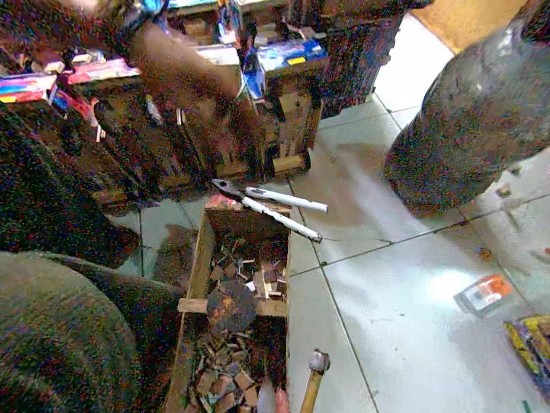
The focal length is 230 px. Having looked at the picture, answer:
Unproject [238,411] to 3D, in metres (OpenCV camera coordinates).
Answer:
(-0.055, 0.304, 0.346)

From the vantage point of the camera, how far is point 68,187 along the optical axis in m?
0.413

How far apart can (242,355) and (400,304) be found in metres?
0.345

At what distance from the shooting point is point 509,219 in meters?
0.574

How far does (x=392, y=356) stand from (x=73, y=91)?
2.327 ft

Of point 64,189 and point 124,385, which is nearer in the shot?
point 124,385

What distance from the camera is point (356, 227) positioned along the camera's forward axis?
1.883ft

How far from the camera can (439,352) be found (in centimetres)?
45.8

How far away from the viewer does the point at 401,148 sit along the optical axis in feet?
1.824

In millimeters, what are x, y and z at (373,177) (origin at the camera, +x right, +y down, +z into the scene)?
(254, -74, 598)

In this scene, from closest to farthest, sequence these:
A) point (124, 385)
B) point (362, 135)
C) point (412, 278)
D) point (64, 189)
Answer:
1. point (124, 385)
2. point (64, 189)
3. point (412, 278)
4. point (362, 135)

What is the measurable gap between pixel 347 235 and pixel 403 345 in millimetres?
244

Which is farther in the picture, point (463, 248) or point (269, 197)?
point (463, 248)

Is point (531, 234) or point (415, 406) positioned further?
point (531, 234)

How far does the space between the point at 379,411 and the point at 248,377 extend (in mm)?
261

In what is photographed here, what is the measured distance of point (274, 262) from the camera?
46.8cm

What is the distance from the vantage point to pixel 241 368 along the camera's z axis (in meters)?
0.367

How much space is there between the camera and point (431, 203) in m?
0.562

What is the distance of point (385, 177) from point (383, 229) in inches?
5.23

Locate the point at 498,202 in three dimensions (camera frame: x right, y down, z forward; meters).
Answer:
(0.564, -0.011, 0.588)

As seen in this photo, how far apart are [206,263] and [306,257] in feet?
0.734

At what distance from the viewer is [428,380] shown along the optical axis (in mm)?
442

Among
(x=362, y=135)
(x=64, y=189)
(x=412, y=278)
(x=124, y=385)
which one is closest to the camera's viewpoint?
(x=124, y=385)
